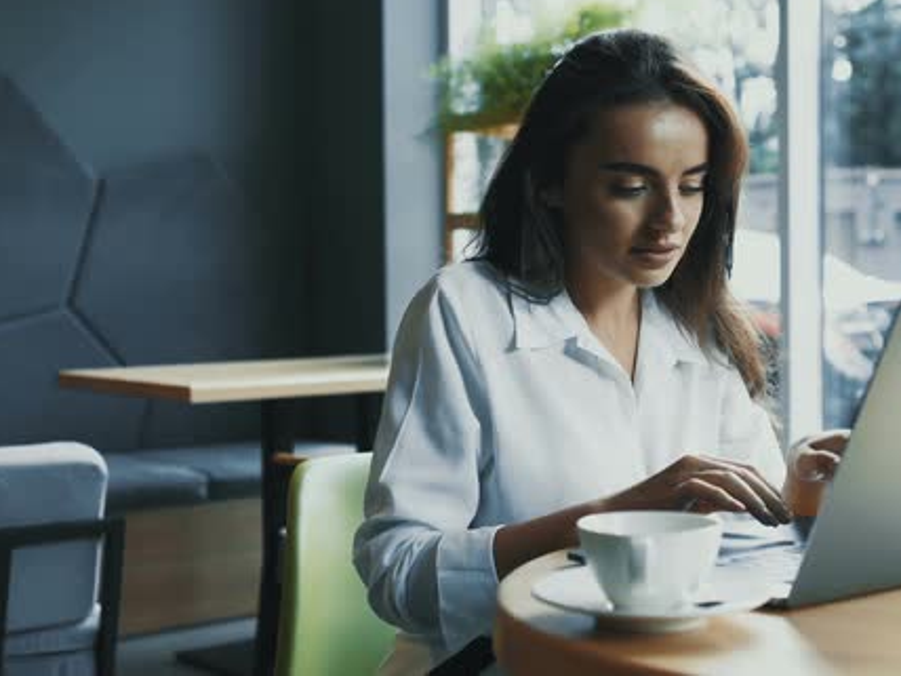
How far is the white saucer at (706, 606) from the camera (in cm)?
105.9
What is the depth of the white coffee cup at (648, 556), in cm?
99.2
